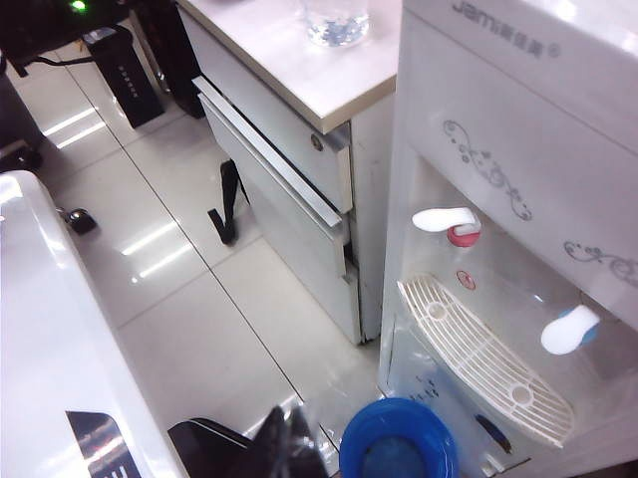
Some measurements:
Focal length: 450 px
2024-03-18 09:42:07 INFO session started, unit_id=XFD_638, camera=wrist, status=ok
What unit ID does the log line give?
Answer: The log line gives the unit ID as XFD_638.
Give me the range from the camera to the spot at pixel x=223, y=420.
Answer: 108.9 cm.
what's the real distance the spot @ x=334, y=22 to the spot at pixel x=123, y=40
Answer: 123.4 cm.
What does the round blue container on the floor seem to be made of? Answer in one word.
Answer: Plastic
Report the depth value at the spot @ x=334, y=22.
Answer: 49.9 cm.
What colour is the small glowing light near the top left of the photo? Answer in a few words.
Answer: Bright green
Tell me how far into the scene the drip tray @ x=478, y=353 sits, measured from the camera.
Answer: 49.8 cm.
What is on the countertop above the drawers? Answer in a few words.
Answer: A clear cup
